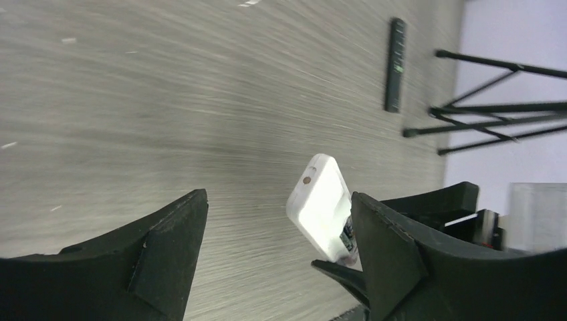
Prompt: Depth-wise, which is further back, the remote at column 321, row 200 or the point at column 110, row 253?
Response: the remote at column 321, row 200

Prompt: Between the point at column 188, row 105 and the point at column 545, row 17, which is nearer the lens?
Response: the point at column 188, row 105

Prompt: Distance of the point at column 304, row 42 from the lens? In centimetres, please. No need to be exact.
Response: 34 centimetres

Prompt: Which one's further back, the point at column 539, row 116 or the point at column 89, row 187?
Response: the point at column 539, row 116

